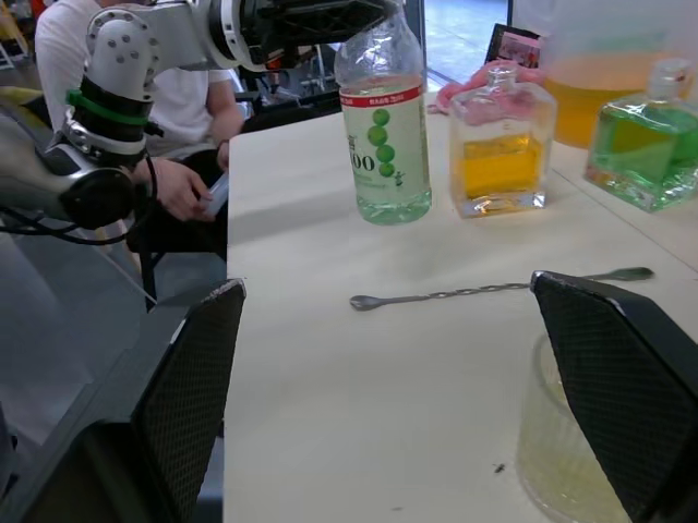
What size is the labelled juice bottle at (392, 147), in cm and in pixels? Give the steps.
Physical span ≈ 17.9 cm
Endpoints: (372, 28), (406, 221)
Span in pixels = sqrt((406 - 372)^2 + (221 - 28)^2) = 196 px
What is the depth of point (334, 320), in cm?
35.7
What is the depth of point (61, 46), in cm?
84.5
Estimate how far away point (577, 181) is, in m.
0.481
